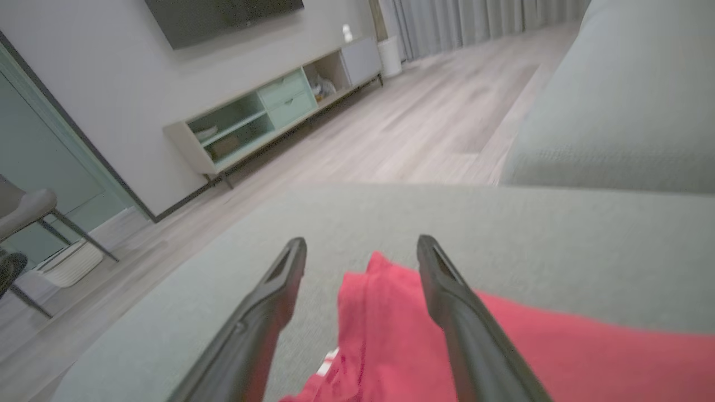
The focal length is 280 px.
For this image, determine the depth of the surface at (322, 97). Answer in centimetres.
248.1
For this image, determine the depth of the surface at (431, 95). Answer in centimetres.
200.0
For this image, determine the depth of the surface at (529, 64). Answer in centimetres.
180.7
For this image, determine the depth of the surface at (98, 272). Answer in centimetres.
163.7
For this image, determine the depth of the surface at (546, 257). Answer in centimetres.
20.3
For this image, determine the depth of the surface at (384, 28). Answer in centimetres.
286.8
